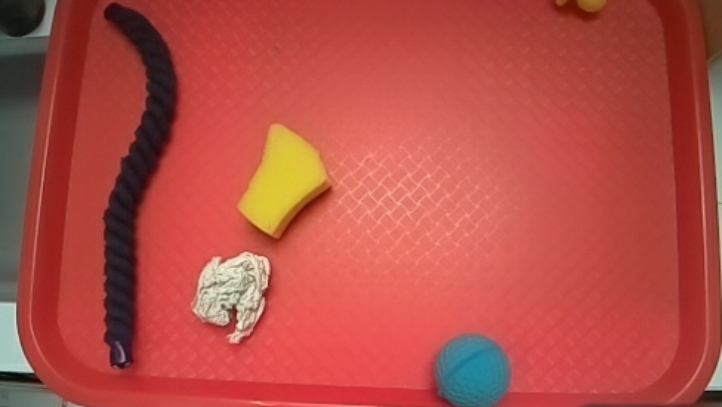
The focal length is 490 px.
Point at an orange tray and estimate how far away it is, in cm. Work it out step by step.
Location: (528, 210)
Endpoints: (33, 164), (715, 189)
Apparent span = sqrt((715 - 33)**2 + (189 - 164)**2) = 682 px
Real span ~ 44.9 cm
Distance = focal length * real span / apparent span = 490 * 44.9 / 682 = 32.3 cm
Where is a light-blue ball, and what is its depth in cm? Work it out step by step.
Location: (474, 370)
Endpoints: (435, 372), (509, 372)
Apparent span = 509 - 435 = 74 px
Real span ~ 4.4 cm
Distance = focal length * real span / apparent span = 490 * 4.4 / 74 = 29.1 cm
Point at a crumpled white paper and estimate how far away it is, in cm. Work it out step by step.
Location: (234, 293)
Endpoints: (224, 326), (241, 253)
Apparent span = sqrt((241 - 224)**2 + (326 - 253)**2) = 75 px
Real span ~ 4.7 cm
Distance = focal length * real span / apparent span = 490 * 4.7 / 75 = 30.7 cm
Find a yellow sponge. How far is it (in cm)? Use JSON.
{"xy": [280, 179], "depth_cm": 29.9}
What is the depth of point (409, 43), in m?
0.33
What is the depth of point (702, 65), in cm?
31.7
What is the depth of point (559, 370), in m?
0.31
